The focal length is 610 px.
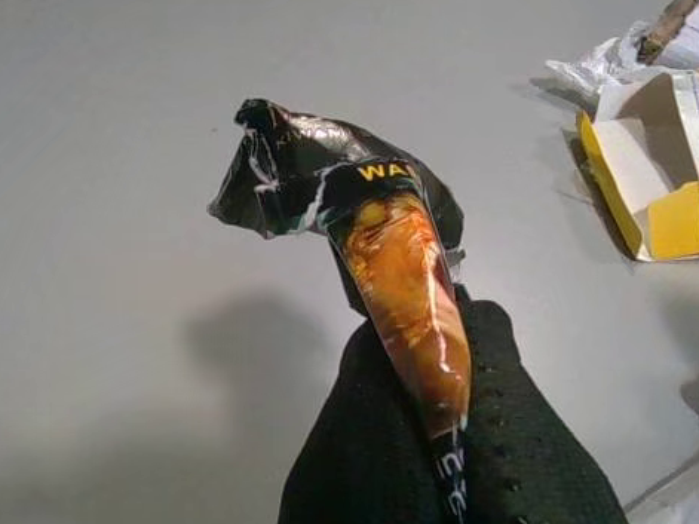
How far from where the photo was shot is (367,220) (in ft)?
0.23

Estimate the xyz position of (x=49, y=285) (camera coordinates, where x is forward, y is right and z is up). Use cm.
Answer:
(23.0, -11.3, -0.9)

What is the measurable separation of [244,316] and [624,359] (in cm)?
13.7

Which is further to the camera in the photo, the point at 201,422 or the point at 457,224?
the point at 201,422

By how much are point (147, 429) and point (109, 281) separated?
70mm

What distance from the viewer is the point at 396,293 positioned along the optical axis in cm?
6.7

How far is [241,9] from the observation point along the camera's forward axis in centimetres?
42.5

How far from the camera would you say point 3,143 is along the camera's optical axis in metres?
0.30

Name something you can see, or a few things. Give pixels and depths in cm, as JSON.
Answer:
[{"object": "black-and-orange wrapper", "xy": [364, 236], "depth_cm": 7.0}]

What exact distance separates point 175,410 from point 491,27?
340 mm

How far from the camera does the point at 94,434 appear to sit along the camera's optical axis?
0.607ft

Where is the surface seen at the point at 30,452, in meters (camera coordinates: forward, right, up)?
(0.180, -0.095, -0.057)

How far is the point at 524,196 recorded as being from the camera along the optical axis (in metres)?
0.28

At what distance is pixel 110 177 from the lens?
0.925 feet

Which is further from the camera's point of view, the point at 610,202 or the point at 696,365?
the point at 610,202

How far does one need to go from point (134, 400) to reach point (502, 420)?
15.9 centimetres

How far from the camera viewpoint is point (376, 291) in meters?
0.07

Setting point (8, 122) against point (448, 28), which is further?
point (448, 28)
